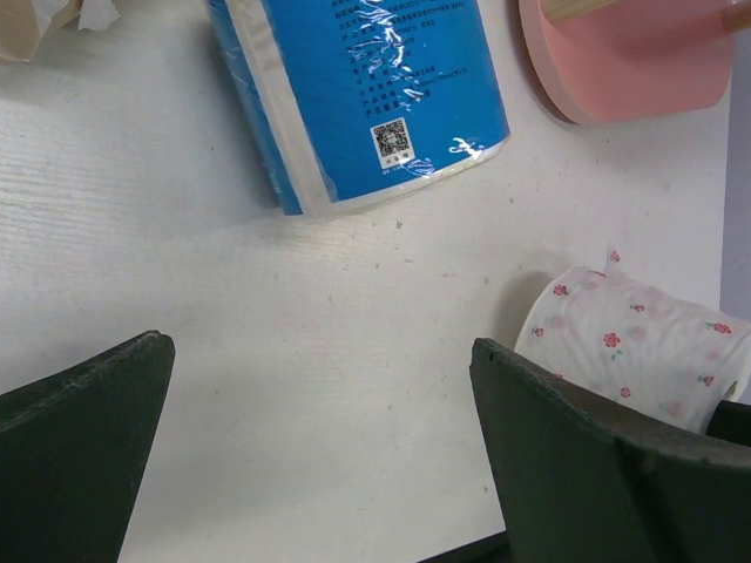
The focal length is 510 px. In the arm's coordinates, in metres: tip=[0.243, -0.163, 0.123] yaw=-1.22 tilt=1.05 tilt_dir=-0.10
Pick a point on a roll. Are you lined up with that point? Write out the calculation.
Roll: at (365, 73)
Where the gripper would land if lowered straight down: (181, 324)
Error right in the image ≈ 0.027 m
Error up in the image ≈ 0.092 m
Image right, in the arm's axes = (cos(yaw), sin(yaw)) = (cos(-1.22), sin(-1.22)) = (0.344, -0.939)
Image up, in the arm's axes = (-sin(yaw), cos(yaw)) = (0.939, 0.344)
Move = error right × image right + error up × image up = 0.027 × (0.344, -0.939) + 0.092 × (0.939, 0.344) = (0.096, 0.006) m
New position = tip + move = (0.243, -0.163) + (0.096, 0.006) = (0.339, -0.157) m
Length of the move = √(0.096² + 0.006²) = 0.096 m
Lined up (within 0.02 m)? 0.096 ≥ 0.02, so no
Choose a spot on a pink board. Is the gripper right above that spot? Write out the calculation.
Pink board: at (630, 61)
Where the gripper would land if lowered straight down: (181, 324)
Error right in the image ≈ 0.376 m
Error up in the image ≈ 0.217 m
Image right, in the arm's axes = (cos(yaw), sin(yaw)) = (cos(-1.22), sin(-1.22)) = (0.344, -0.939)
Image up, in the arm's axes = (-sin(yaw), cos(yaw)) = (0.939, 0.344)
Move = error right × image right + error up × image up = 0.376 × (0.344, -0.939) + 0.217 × (0.939, 0.344) = (0.333, -0.278) m
New position = tip + move = (0.243, -0.163) + (0.333, -0.278) = (0.576, -0.441) m
Length of the move = √(0.333² + (-0.278)²) = 0.434 m
Lined up (within 0.02 m)? 0.434 ≥ 0.02, so no
